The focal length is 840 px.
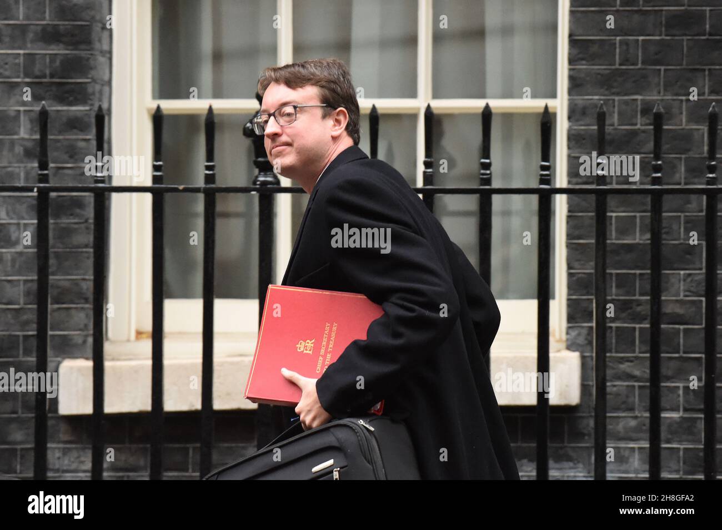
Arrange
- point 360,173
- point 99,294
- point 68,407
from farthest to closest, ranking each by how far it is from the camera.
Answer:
point 68,407, point 99,294, point 360,173

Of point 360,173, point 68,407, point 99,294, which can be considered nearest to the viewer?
point 360,173

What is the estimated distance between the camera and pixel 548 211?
3.22 metres

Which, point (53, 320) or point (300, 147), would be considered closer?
point (300, 147)

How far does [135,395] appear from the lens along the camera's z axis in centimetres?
424

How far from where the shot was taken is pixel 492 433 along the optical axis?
2410 millimetres

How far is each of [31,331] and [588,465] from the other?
9.73ft

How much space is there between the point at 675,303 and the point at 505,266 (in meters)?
0.90

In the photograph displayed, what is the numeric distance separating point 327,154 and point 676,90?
2.74m

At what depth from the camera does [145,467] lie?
441cm

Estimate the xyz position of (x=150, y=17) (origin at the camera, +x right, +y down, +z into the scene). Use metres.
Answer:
(-1.15, -1.36, 4.62)

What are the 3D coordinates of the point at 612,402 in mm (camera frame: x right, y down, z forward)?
(1300, 710, 4367)

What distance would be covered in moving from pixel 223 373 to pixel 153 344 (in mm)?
1004

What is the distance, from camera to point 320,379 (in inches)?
83.0

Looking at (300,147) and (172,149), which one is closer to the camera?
(300,147)

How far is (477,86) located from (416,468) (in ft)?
9.81

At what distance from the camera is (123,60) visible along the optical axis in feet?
14.8

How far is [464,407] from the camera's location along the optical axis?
225 cm

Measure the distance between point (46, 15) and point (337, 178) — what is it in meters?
2.90

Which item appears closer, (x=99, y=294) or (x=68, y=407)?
(x=99, y=294)

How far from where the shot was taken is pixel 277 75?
2.37m

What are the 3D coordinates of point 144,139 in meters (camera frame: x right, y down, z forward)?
(-1.17, -0.68, 4.56)

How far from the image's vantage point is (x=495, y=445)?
7.94ft
